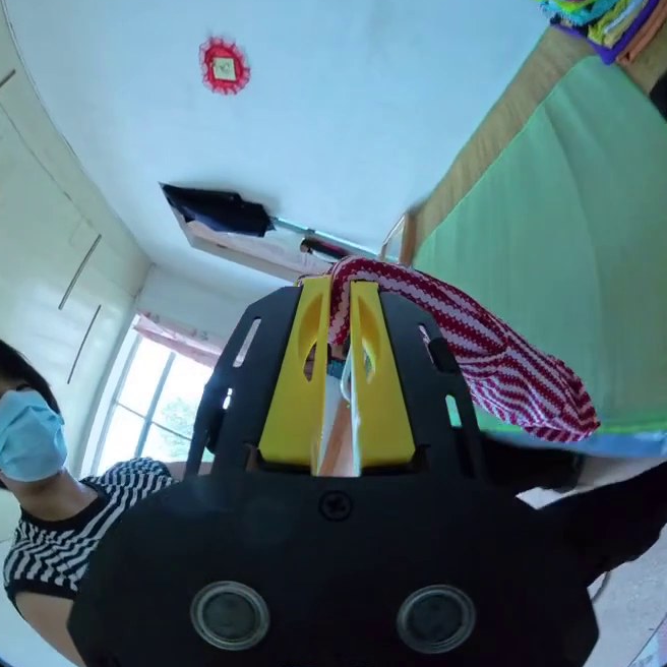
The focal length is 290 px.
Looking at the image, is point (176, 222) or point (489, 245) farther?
point (176, 222)

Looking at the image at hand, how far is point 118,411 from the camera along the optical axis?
4020mm

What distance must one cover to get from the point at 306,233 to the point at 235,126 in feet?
3.572

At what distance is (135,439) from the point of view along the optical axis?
156.44 inches

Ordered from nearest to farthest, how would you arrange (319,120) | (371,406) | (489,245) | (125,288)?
(371,406) → (489,245) → (319,120) → (125,288)

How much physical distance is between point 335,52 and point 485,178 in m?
0.884

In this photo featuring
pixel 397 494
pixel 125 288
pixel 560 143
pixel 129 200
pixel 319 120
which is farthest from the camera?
pixel 125 288

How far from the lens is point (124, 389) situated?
4101mm

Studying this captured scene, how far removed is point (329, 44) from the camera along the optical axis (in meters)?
0.834

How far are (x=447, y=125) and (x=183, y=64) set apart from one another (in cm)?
152.9

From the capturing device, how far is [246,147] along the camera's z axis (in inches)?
62.30

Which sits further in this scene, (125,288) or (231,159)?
(125,288)

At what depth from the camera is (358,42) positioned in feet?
2.623

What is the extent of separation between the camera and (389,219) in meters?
1.881

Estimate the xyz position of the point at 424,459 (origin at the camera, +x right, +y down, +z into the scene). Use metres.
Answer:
(0.021, 0.030, 0.064)

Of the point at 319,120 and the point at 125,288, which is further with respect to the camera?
the point at 125,288

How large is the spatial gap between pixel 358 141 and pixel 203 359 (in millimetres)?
3878

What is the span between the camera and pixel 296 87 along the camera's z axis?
3.586 ft

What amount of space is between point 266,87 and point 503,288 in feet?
4.894

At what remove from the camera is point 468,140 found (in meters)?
1.120

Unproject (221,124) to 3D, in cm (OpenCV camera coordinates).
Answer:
(-73.8, -130.1, 142.0)

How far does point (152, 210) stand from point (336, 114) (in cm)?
263.4

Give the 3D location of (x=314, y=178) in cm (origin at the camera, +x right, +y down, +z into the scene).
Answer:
(-13.0, -101.7, 170.4)
